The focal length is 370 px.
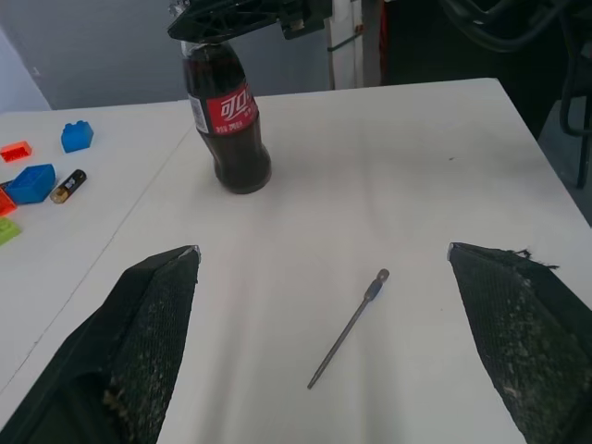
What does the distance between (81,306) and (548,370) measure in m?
0.31

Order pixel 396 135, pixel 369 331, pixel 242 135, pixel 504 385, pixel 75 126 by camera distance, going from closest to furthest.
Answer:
pixel 504 385, pixel 369 331, pixel 242 135, pixel 396 135, pixel 75 126

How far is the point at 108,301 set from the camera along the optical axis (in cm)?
6.8

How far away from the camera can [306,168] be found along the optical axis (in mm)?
380

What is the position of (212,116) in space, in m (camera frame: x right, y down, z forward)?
(-0.069, -0.090, 0.302)

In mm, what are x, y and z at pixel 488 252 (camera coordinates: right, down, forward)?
(46, 7, 87)

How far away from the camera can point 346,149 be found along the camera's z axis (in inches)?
15.60

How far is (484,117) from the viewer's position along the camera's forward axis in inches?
15.80

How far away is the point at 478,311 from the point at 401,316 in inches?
6.12

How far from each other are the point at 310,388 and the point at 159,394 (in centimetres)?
15.6

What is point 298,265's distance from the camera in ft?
0.93

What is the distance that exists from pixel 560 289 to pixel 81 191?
457 millimetres

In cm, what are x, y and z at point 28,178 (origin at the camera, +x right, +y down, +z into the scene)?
(-30.6, -5.2, 41.2)

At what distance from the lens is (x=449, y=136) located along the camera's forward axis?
0.38 m

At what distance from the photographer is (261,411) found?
0.20 metres

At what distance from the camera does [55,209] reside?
1.298 ft

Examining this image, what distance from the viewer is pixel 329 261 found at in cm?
28.0

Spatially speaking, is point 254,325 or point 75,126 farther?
point 75,126

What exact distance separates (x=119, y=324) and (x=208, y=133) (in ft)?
0.91

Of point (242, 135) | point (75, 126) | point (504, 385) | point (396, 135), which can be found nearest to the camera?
point (504, 385)

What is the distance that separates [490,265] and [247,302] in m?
0.20

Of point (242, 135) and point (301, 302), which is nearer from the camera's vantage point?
point (301, 302)

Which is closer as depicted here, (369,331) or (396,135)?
(369,331)
